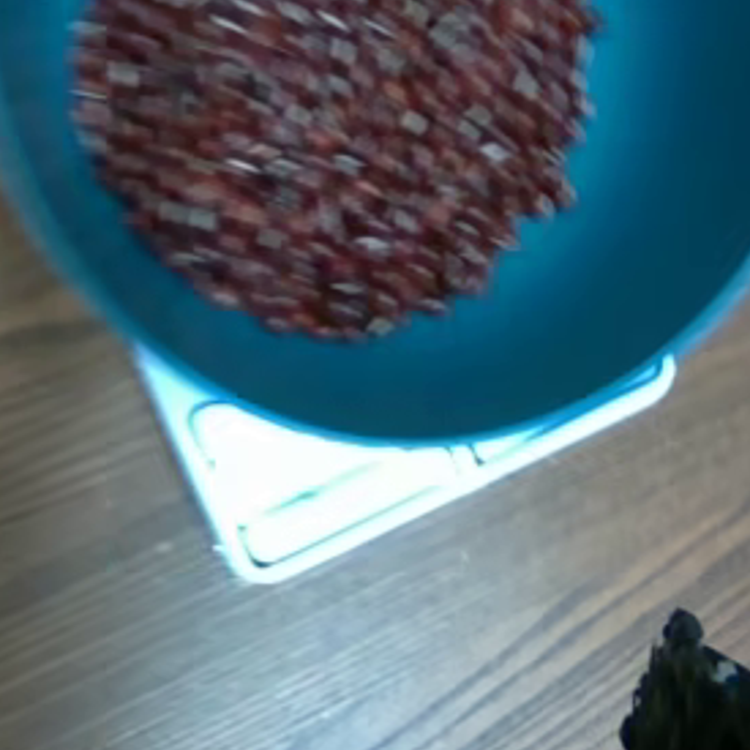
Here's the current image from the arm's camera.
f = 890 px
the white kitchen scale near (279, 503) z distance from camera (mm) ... 258
